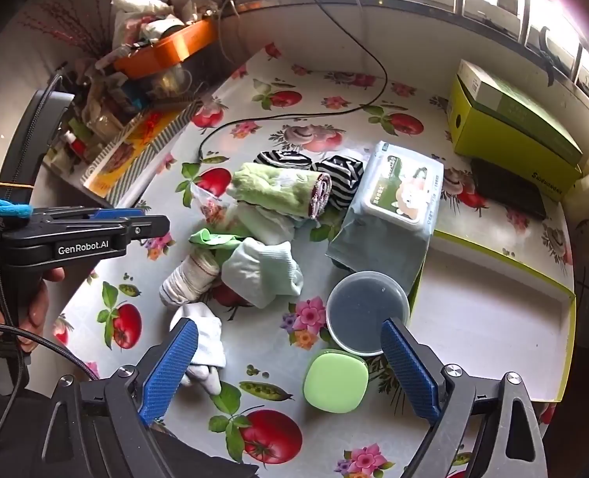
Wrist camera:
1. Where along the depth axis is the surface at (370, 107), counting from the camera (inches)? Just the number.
15.9
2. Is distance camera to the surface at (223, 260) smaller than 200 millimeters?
no
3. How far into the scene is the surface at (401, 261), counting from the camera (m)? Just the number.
0.216
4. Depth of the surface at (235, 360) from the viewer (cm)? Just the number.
23.3
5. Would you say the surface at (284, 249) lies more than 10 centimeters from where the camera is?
yes
